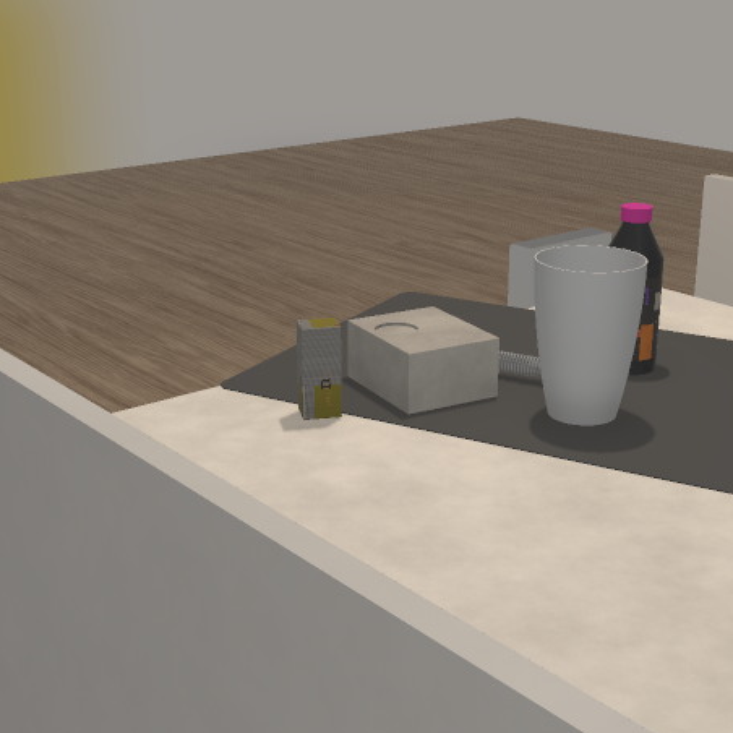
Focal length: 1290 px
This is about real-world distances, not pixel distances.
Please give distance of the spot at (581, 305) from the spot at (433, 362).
5.9 in
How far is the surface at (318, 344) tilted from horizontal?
90°
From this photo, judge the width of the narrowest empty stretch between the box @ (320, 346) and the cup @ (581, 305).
6.8 in
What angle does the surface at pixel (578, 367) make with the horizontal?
81°
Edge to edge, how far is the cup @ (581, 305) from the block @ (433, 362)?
1.7 in
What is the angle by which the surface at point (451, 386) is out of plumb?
0°
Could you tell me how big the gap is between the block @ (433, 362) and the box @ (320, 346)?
1.9 in
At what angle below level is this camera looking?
19°
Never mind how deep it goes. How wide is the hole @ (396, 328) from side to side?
1.6 in
